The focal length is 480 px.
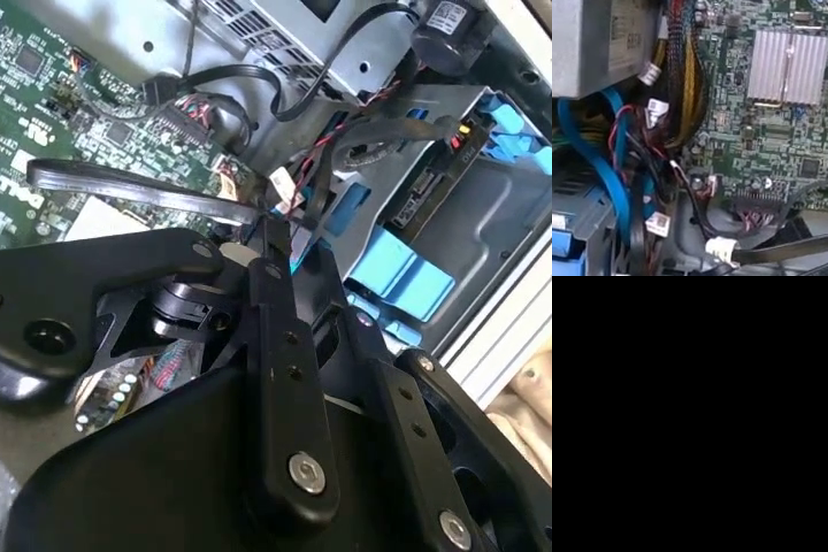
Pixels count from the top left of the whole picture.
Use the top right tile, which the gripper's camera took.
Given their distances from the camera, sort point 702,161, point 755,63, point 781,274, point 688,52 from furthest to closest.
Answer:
1. point 781,274
2. point 702,161
3. point 755,63
4. point 688,52

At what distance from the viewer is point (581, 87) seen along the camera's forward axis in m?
0.17

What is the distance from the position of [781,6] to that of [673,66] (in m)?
0.10

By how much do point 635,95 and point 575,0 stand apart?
142 mm

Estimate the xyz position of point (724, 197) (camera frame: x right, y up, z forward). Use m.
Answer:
(0.023, -0.040, 0.324)

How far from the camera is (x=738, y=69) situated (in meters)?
0.30

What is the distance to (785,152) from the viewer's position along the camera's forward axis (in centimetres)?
31.3

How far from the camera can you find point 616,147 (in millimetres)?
231

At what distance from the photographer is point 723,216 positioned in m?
0.33

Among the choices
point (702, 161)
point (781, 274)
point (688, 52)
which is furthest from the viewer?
point (781, 274)

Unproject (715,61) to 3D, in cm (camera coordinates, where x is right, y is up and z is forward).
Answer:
(1.5, 4.7, 30.4)

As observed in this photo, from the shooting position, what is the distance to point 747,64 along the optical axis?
0.30 meters

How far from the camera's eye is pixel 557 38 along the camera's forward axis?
16.6cm

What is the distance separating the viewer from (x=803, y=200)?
31.9 centimetres

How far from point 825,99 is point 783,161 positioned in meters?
0.05

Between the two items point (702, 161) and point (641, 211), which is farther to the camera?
point (702, 161)

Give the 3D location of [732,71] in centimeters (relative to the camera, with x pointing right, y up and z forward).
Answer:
(2.6, 4.1, 30.5)

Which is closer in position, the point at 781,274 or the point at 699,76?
the point at 699,76

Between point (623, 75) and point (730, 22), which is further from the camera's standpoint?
point (730, 22)

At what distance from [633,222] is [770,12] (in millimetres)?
152

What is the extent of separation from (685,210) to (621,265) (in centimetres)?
8.9

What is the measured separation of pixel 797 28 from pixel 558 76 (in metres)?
0.17

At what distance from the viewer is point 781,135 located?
31.0cm
